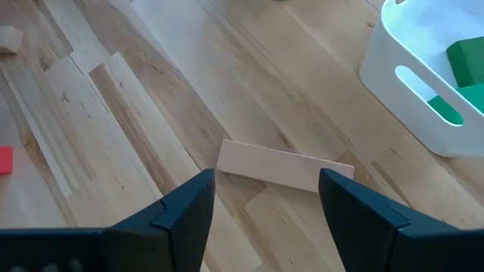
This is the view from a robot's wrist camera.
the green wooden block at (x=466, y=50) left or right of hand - Right.
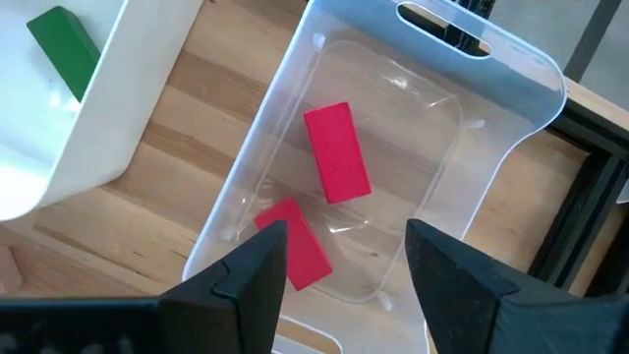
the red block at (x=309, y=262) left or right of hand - Left.
